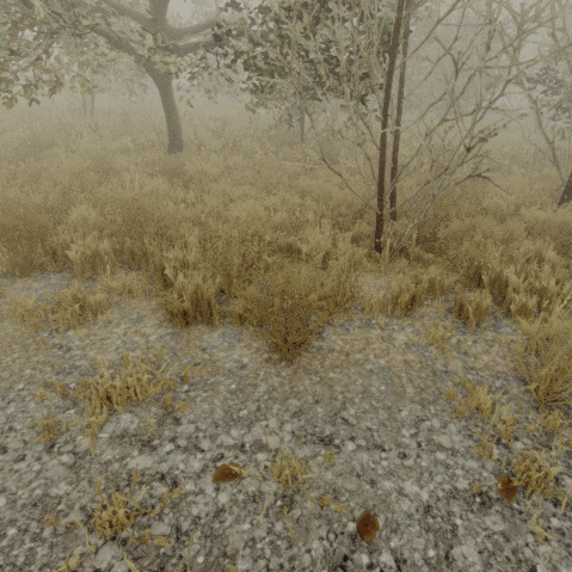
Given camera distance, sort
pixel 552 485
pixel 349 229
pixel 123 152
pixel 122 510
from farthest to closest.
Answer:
pixel 123 152
pixel 349 229
pixel 552 485
pixel 122 510

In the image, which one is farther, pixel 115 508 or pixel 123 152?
pixel 123 152

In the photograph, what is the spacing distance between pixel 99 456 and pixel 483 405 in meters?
2.21

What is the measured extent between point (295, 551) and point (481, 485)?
1.02 metres

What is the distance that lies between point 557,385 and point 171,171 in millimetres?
6237

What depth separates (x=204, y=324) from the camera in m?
3.20

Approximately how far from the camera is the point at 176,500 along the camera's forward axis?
6.41 ft

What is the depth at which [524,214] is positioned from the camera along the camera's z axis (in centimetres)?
549

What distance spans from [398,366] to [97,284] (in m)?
2.79

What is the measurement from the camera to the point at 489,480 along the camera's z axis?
6.63 feet

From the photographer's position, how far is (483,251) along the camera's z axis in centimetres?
354

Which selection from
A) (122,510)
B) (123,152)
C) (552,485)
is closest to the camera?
(122,510)

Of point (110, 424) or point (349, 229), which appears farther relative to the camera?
point (349, 229)

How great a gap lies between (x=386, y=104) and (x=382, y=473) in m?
3.82

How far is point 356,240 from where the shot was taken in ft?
17.1

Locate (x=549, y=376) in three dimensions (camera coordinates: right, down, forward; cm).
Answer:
(169, 58, 235)

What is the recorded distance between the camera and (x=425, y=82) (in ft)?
62.5

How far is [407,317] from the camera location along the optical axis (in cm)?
336

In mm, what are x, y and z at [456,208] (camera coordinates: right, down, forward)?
(2329, -1062, 4938)

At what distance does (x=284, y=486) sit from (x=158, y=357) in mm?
1242

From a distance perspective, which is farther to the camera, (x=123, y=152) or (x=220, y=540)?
(x=123, y=152)

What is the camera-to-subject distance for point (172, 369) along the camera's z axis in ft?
8.98

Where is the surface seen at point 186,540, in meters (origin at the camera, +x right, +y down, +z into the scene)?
(-0.42, 1.10, 1.80)
